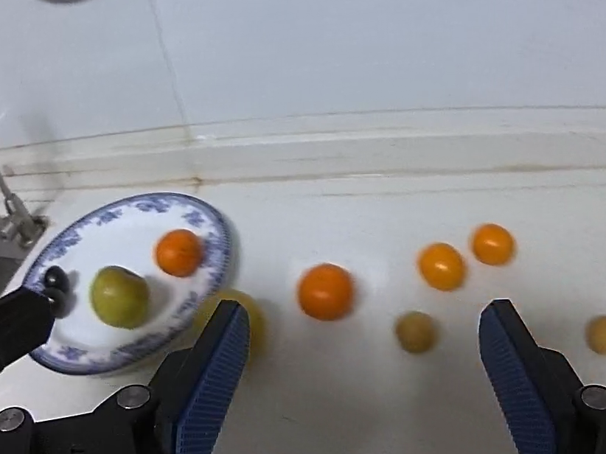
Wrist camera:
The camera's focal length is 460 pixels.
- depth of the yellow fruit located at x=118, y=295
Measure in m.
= 0.289
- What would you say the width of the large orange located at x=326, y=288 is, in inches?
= 1.5
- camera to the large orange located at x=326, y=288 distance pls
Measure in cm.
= 29.6
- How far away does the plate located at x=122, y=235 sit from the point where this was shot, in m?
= 0.396
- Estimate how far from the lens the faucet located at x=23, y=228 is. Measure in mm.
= 420
